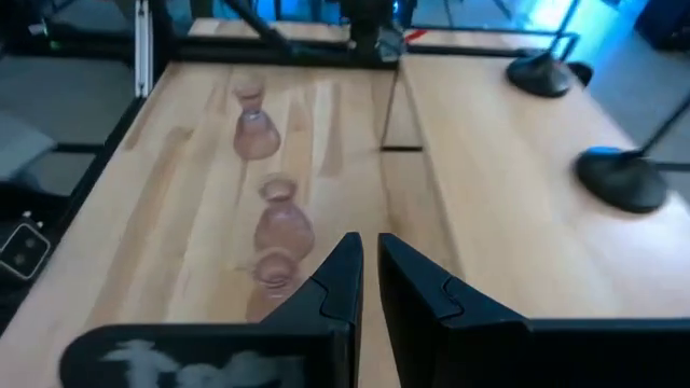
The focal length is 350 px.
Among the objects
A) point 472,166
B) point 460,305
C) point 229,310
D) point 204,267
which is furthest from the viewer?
point 204,267

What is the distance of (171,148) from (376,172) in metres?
0.290

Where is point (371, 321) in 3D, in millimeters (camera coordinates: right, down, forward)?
(27, 127, 346)

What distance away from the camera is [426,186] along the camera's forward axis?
470 mm

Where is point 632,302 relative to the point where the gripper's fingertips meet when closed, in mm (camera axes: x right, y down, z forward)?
(169, 50, 107)

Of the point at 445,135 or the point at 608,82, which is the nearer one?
the point at 445,135

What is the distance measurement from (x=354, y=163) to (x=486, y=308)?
434 millimetres

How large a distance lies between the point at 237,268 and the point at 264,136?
19.0 cm

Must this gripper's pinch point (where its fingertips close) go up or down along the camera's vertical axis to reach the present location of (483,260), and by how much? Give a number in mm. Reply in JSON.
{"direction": "down", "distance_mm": 26}

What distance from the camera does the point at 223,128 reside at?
52.5cm

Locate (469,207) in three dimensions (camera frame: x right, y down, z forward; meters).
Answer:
(0.094, 0.011, 0.260)

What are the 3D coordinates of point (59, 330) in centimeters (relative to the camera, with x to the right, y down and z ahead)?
(-26.3, 12.7, 32.1)

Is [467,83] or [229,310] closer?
[229,310]

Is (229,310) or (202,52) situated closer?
(229,310)

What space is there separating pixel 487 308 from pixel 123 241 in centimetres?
42.5

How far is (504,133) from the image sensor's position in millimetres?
323

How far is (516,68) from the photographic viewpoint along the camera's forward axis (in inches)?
15.03

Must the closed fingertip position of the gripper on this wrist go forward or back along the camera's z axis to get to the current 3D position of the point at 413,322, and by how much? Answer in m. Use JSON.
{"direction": "back", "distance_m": 0.036}

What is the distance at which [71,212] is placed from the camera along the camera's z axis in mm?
409

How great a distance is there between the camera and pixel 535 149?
310 mm

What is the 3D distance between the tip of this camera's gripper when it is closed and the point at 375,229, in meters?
0.314

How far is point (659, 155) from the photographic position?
1875mm

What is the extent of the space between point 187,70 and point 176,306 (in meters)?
0.449

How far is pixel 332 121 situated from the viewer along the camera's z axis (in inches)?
21.73

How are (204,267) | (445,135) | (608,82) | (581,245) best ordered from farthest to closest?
1. (608,82)
2. (204,267)
3. (445,135)
4. (581,245)

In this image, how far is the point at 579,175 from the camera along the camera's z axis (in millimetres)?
285

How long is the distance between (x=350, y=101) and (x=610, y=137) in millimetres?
370
